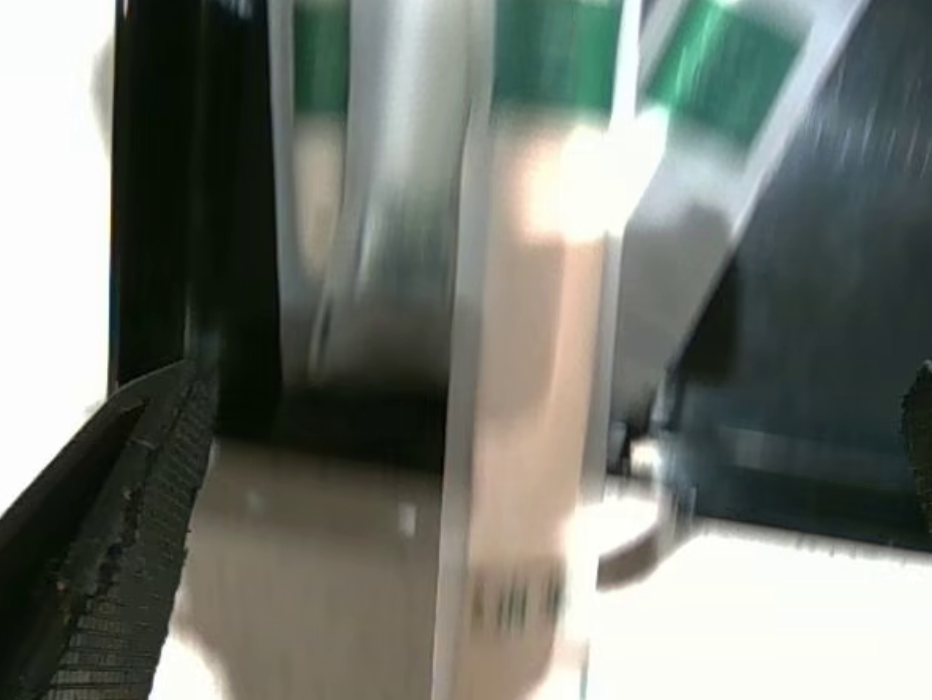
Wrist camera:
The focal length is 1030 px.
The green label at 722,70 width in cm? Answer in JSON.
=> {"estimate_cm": 2.5}
